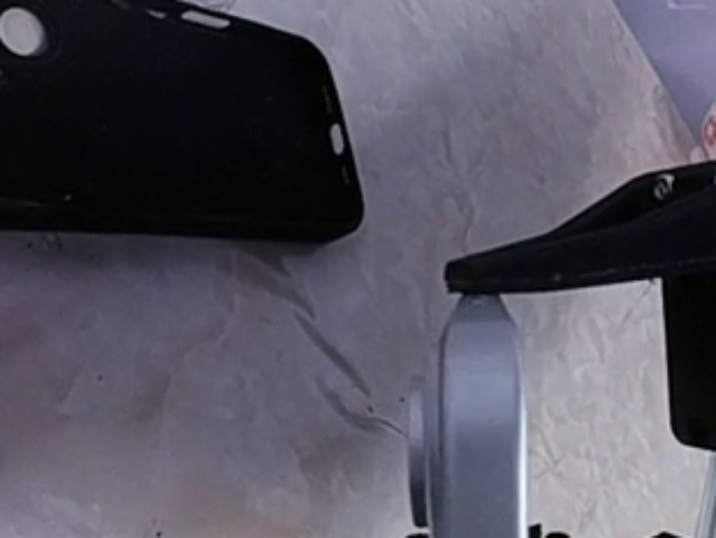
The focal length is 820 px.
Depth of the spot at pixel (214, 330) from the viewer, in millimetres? 231 millimetres
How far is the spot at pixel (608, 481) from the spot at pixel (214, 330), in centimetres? 20.7 centimetres
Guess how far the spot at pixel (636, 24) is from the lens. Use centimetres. 69.3 centimetres
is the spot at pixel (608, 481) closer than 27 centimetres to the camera no
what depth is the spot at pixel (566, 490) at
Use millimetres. 325 millimetres
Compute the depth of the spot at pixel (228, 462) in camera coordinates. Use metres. 0.218 metres
